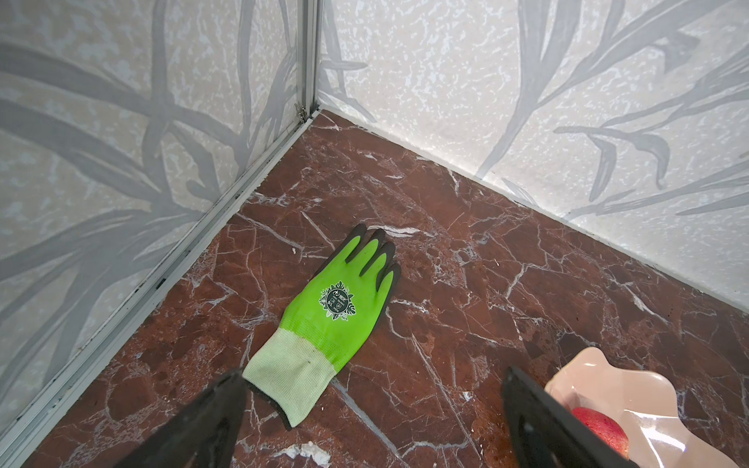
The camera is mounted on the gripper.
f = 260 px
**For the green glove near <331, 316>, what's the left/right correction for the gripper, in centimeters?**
Left 4.7 centimeters

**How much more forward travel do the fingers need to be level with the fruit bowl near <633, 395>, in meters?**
0.143 meters

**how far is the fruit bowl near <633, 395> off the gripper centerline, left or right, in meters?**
Right 0.330 meters

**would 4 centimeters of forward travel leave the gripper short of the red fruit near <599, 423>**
Yes

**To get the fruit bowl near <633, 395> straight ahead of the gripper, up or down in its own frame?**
Down

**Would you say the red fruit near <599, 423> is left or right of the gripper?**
Right

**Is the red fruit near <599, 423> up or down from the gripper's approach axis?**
Down

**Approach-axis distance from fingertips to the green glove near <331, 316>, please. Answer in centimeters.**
18.1 centimeters

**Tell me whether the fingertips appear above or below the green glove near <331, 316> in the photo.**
Below

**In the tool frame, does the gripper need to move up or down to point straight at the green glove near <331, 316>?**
Down

